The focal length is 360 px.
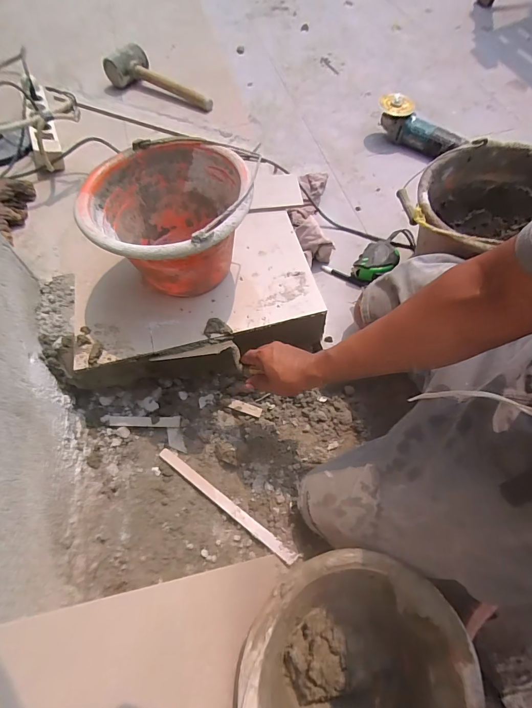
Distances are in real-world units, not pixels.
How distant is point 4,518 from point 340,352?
0.452 meters

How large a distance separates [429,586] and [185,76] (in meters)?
1.327

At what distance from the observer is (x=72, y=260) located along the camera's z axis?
2.155 ft

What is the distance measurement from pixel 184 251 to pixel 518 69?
137.6 centimetres

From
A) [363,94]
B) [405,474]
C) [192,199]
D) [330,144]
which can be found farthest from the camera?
[363,94]

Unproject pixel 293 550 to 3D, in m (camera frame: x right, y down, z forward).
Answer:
(0.044, 0.320, 0.576)

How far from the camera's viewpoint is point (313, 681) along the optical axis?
454 mm

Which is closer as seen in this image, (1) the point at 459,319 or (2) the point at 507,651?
(1) the point at 459,319

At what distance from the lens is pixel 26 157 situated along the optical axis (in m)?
0.786

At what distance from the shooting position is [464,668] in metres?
0.381

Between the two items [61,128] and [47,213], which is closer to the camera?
[47,213]

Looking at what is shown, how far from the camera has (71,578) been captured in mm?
501

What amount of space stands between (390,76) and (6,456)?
4.579 feet

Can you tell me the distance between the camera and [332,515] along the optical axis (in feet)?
1.597

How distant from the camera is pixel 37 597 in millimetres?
443

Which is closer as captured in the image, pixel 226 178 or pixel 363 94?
pixel 226 178

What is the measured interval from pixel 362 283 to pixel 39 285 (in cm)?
61.4

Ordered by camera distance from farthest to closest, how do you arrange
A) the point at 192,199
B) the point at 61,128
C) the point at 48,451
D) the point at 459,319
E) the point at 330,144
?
the point at 330,144 > the point at 61,128 > the point at 192,199 > the point at 48,451 > the point at 459,319

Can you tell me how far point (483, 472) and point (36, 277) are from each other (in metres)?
0.738

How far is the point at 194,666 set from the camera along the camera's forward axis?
1.226ft

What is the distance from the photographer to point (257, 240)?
0.675 meters

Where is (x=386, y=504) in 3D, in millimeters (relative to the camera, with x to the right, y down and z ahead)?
(150, 188, 441)

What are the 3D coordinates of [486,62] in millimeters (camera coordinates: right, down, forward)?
(719, -950, 1157)
